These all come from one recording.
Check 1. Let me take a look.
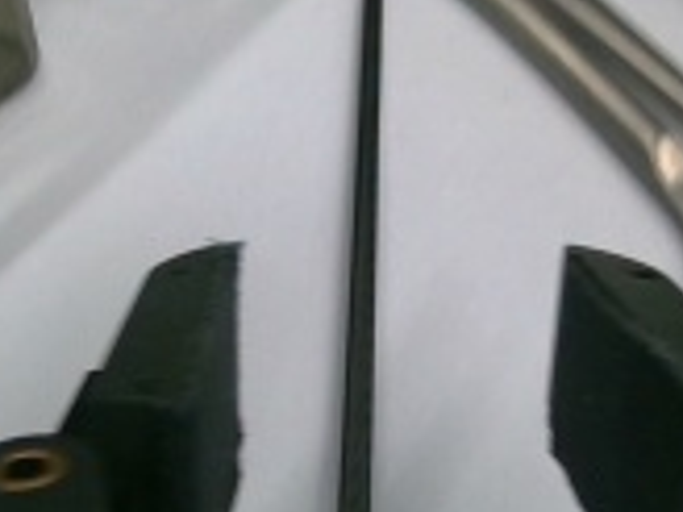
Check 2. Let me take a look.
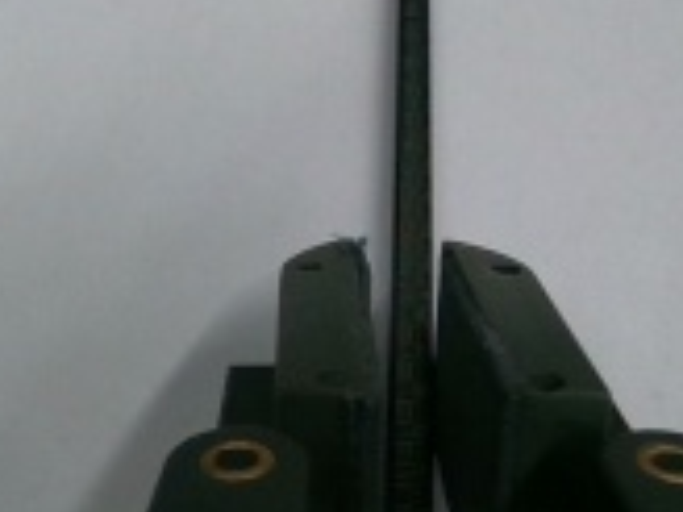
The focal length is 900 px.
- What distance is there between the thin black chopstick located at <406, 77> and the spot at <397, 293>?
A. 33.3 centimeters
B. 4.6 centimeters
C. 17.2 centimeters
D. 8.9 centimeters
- B
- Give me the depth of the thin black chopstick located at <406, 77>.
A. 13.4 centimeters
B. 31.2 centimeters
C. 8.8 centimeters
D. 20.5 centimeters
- A
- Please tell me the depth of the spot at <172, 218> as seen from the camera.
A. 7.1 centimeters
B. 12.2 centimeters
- B
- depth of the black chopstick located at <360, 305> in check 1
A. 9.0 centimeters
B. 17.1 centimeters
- B
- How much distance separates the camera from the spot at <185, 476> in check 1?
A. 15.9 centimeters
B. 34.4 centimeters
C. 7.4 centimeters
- C
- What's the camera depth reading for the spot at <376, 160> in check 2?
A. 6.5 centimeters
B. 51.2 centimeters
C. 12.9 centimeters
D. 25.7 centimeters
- C
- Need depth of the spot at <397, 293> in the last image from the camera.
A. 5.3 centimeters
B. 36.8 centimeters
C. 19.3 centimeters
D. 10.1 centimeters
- D
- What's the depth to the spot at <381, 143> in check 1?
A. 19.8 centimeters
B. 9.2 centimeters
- A
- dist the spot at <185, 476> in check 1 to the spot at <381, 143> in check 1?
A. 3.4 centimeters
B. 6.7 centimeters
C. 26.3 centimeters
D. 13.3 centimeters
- D
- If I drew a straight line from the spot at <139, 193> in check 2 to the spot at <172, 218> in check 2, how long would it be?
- 0.6 centimeters.
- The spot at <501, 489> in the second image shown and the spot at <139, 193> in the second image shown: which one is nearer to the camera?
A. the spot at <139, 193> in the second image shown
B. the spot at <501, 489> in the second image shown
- B
